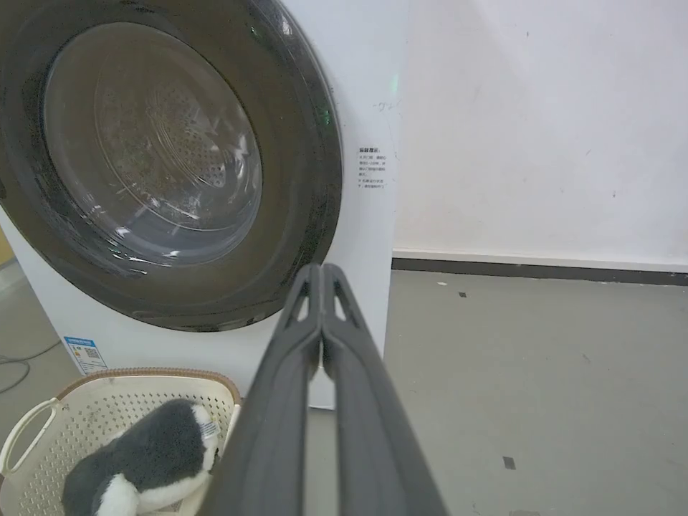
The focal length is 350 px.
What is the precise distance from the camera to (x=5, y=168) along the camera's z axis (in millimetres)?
408

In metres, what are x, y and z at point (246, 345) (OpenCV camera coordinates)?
(-0.158, 0.141, 0.559)

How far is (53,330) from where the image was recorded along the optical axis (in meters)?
0.834

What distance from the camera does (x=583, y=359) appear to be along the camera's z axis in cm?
77.1

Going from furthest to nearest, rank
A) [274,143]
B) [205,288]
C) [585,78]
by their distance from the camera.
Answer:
[585,78]
[205,288]
[274,143]

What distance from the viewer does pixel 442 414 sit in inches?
25.89

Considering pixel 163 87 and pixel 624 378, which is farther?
pixel 624 378

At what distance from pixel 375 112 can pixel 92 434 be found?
0.647 m

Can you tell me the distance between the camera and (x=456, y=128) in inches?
32.87

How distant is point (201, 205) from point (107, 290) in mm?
192

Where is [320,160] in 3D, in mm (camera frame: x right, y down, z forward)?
(-24, -97, 350)

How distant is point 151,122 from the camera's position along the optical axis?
1.418 feet

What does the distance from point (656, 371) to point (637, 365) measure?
1.31 inches

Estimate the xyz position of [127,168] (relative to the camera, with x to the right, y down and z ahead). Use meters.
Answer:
(-0.307, -0.126, 0.469)

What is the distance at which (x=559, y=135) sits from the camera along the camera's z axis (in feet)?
2.699

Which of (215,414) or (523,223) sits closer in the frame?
(215,414)

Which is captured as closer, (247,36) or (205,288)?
(247,36)

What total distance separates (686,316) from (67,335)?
1372 millimetres

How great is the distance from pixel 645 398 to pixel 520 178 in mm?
519

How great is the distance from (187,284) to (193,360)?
0.618ft

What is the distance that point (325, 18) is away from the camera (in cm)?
32.1

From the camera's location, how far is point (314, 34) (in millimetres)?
329

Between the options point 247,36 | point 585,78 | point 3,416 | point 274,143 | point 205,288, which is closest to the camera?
point 247,36
